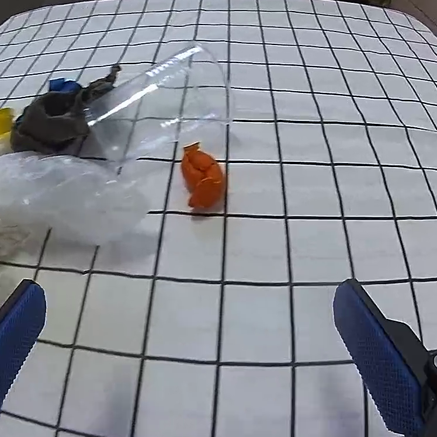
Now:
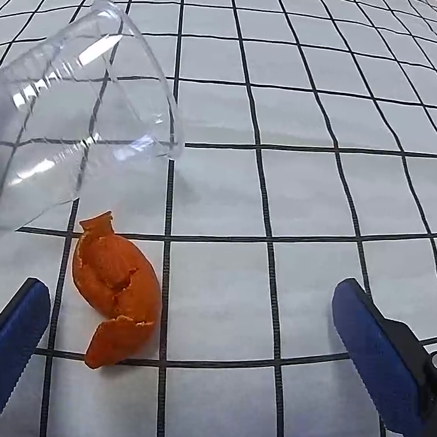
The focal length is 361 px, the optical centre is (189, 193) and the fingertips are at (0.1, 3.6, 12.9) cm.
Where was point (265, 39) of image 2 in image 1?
[284, 63]
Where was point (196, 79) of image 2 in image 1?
[240, 87]
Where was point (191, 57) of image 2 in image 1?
[237, 75]
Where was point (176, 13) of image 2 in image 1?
[225, 48]
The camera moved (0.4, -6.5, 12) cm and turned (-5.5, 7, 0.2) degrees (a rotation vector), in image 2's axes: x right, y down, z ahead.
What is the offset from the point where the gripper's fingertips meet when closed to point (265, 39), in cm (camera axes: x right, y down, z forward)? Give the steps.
In image 1: (284, 63)
Lens distortion: too large to triangulate
Depth ≈ 21.8 cm
Right of the camera ≈ 5.0 cm
Down from the camera ≈ -10.1 cm
Offset = (right, down, depth) - fingertips = (5.0, -10.1, 21.8) - (0.1, 3.6, 12.9) = (4.9, -13.7, 8.9) cm
Is that point where the fingertips would close? no
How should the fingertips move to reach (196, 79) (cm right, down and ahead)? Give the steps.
In image 1: (240, 87)
Lens distortion: too large to triangulate
Depth ≈ 19.0 cm
Right of the camera ≈ 0.4 cm
Down from the camera ≈ -6.2 cm
Offset = (right, down, depth) - fingertips = (0.4, -6.2, 19.0) - (0.1, 3.6, 12.9) = (0.3, -9.8, 6.1) cm
Is that point where the fingertips would close? no
